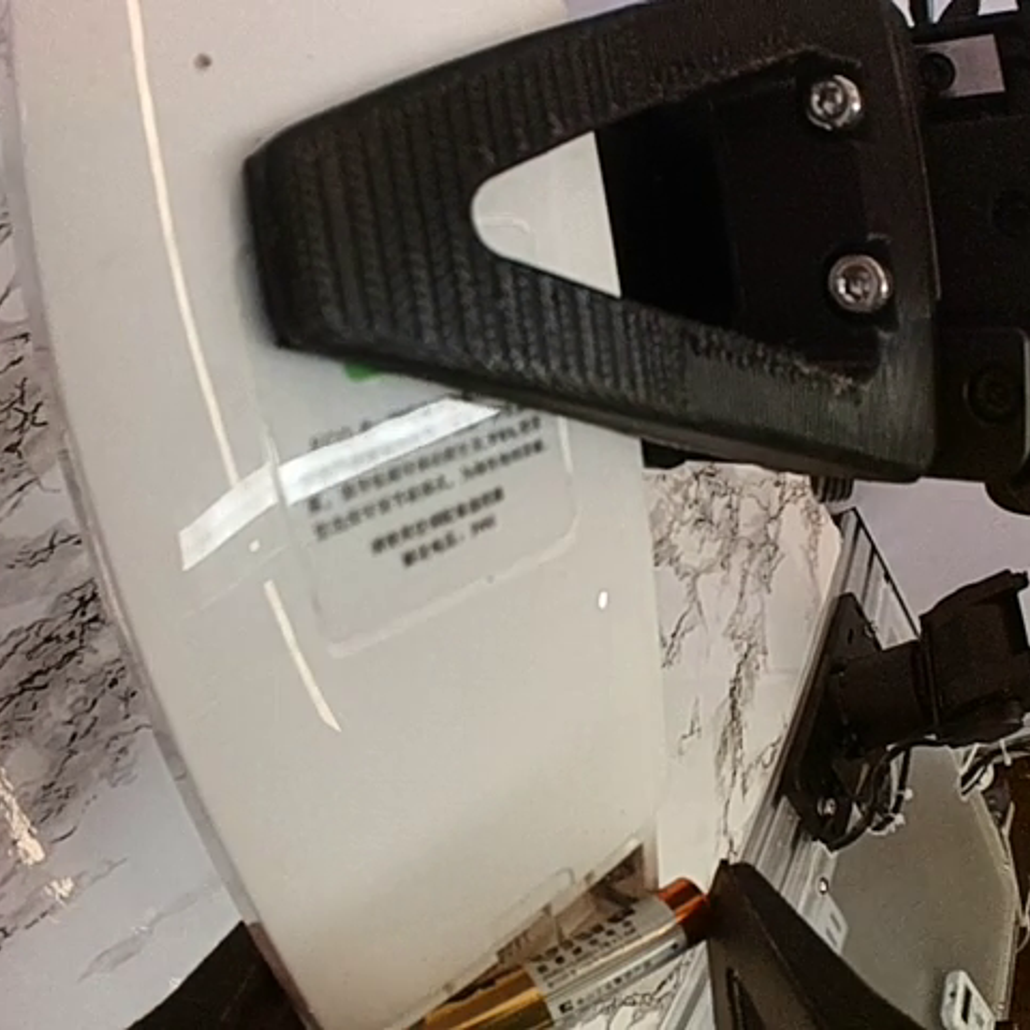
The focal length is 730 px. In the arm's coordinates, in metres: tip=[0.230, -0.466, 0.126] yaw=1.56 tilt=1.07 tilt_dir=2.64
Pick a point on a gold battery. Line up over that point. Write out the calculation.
Gold battery: pixel (584, 970)
Spot straight below the gripper: (516, 906)
Offset right in the picture ≈ 0.001 m
Offset up in the picture ≈ -0.009 m
Picture right, in the arm's axes = (cos(yaw), sin(yaw)) = (cos(1.56), sin(1.56)) = (0.011, 1.000)
Picture up, in the arm's axes = (-sin(yaw), cos(yaw)) = (-1.000, 0.011)
Move = offset right × picture right + offset up × picture up = 0.001 × (0.011, 1.000) + (-0.009) × (-1.000, 0.011) = (0.009, 0.001) m
Target = tip + move = (0.230, -0.466) + (0.009, 0.001) = (0.239, -0.465) m
Length of the move = √(0.009² + 0.001²) = 0.009 m
Lined up to begin with (within 0.02 m)? 0.009 < 0.02, so yes
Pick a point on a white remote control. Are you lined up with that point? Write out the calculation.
White remote control: pixel (430, 644)
Spot straight below the gripper: (516, 906)
Offset right in the picture ≈ -0.037 m
Offset up in the picture ≈ 0.024 m
Picture right, in the arm's axes = (cos(yaw), sin(yaw)) = (cos(1.56), sin(1.56)) = (0.011, 1.000)
Picture up, in the arm's axes = (-sin(yaw), cos(yaw)) = (-1.000, 0.011)
Move = offset right × picture right + offset up × picture up = -0.037 × (0.011, 1.000) + 0.024 × (-1.000, 0.011) = (-0.024, -0.037) m
Target = tip + move = (0.230, -0.466) + (-0.024, -0.037) = (0.206, -0.503) m
Length of the move = √((-0.024)² + (-0.037)²) = 0.044 m
Lined up (within 0.02 m)? 0.044 ≥ 0.02, so no
